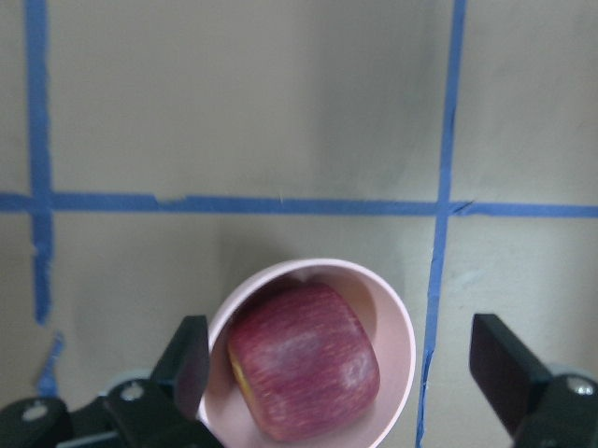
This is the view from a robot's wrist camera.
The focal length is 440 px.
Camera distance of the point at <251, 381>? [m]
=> 0.220
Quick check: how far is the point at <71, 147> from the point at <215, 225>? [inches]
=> 3.3
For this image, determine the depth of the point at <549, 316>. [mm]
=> 351
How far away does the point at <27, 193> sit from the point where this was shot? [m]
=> 0.217
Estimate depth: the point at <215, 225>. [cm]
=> 25.1
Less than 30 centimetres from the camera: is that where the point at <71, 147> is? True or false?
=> true
